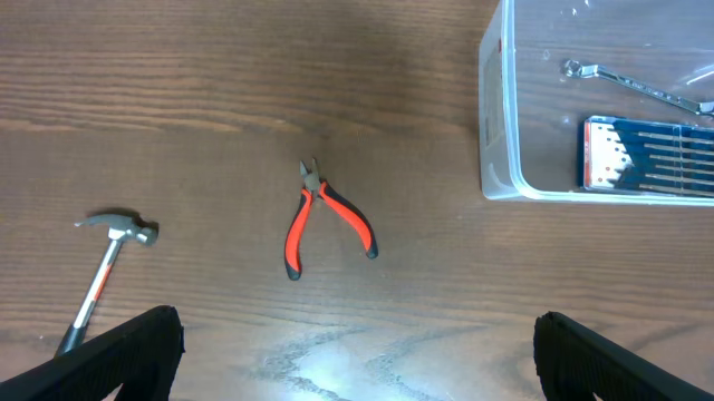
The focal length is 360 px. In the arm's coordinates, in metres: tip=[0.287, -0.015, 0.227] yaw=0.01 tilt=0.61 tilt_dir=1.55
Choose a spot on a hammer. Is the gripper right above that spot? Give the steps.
Hammer: pixel (125, 228)
Going straight down, the gripper lands at: (351, 278)
Offset right in the image ≈ -0.202 m
Offset up in the image ≈ 0.041 m
Image right, in the arm's axes = (cos(yaw), sin(yaw)) = (cos(0.01), sin(0.01)) = (1.000, 0.010)
Image up, in the arm's axes = (-sin(yaw), cos(yaw)) = (-0.010, 1.000)
Move = offset right × image right + offset up × image up = -0.202 × (1.000, 0.010) + 0.041 × (-0.010, 1.000) = (-0.202, 0.039) m
Target = tip + move = (0.287, -0.015) + (-0.202, 0.039) = (0.085, 0.024) m
Length of the move = √((-0.202)² + 0.039²) = 0.206 m
Lined up (within 0.02 m)? 0.206 ≥ 0.02, so no
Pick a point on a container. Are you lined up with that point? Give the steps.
Container: pixel (643, 37)
Going straight down, the gripper lands at: (351, 278)
Offset right in the image ≈ 0.293 m
Offset up in the image ≈ 0.244 m
Image right, in the arm's axes = (cos(yaw), sin(yaw)) = (cos(0.01), sin(0.01)) = (1.000, 0.010)
Image up, in the arm's axes = (-sin(yaw), cos(yaw)) = (-0.010, 1.000)
Move = offset right × image right + offset up × image up = 0.293 × (1.000, 0.010) + 0.244 × (-0.010, 1.000) = (0.291, 0.247) m
Target = tip + move = (0.287, -0.015) + (0.291, 0.247) = (0.578, 0.232) m
Length of the move = √(0.291² + 0.247²) = 0.382 m
Lined up (within 0.02 m)? 0.382 ≥ 0.02, so no
